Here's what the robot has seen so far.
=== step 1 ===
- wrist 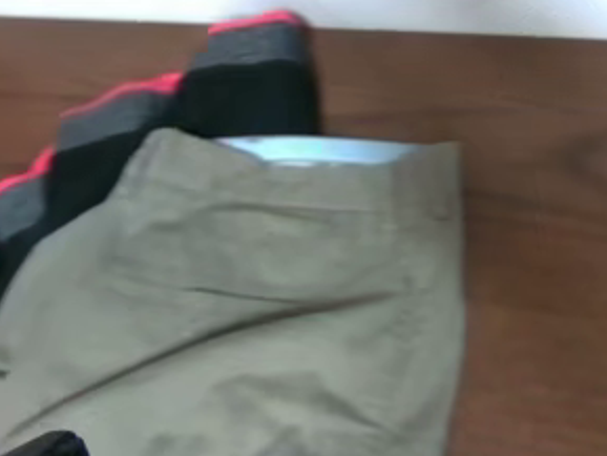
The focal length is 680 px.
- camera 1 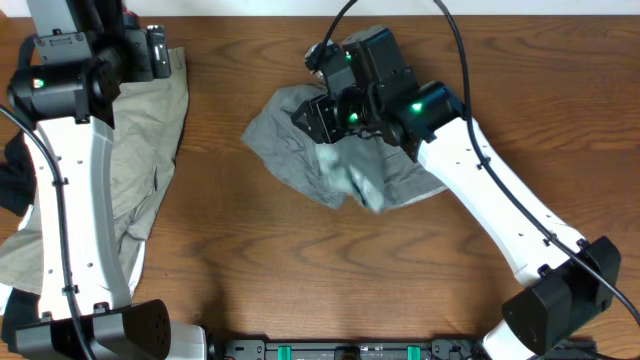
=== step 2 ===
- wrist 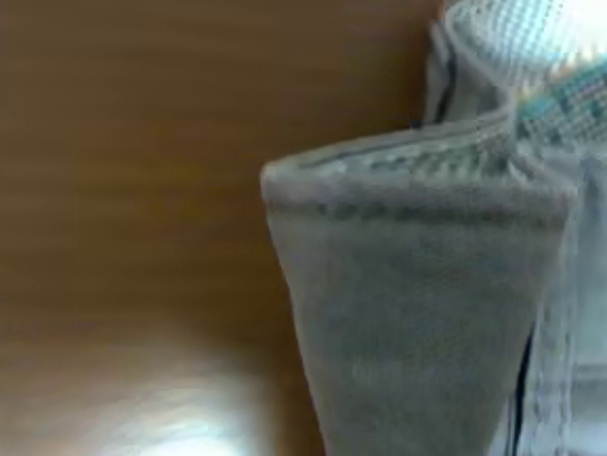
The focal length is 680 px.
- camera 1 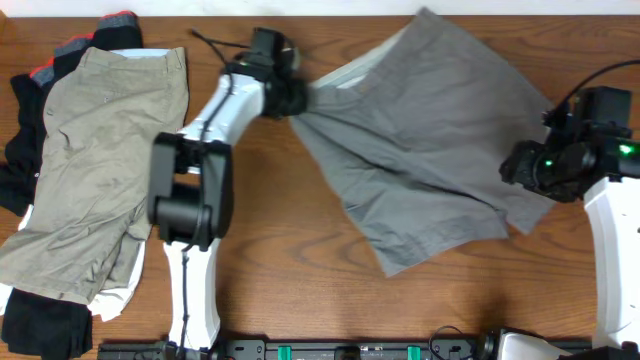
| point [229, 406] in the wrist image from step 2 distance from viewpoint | 116mm |
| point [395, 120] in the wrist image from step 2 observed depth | 116mm |
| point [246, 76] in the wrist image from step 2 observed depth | 110mm |
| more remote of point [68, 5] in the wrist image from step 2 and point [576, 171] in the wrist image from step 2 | point [576, 171] in the wrist image from step 2 |
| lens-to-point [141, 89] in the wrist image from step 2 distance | 107mm |
